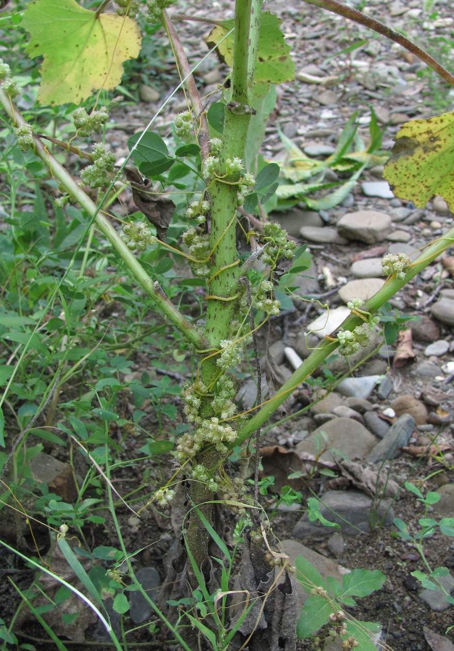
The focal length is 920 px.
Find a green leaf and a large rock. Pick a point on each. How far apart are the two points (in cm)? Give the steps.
Green leaf: at (266, 50), depth: about 79.2 cm
Large rock: at (339, 440), depth: about 96.3 cm
Offset in the image plane: about 36.6 cm
Depth offset = 96.3 - 79.2 = 17.1 cm
Distance = sqrt(offset in the image plane^2 + depth offset^2) = sqrt(36.6^2 + 17.1^2) = 40.4 cm
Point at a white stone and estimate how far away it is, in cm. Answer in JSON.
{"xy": [328, 322], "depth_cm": 110.3}
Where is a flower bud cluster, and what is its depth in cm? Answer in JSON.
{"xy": [205, 437], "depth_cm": 68.3}
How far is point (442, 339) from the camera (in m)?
1.10
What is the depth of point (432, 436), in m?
0.96
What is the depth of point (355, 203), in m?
1.33
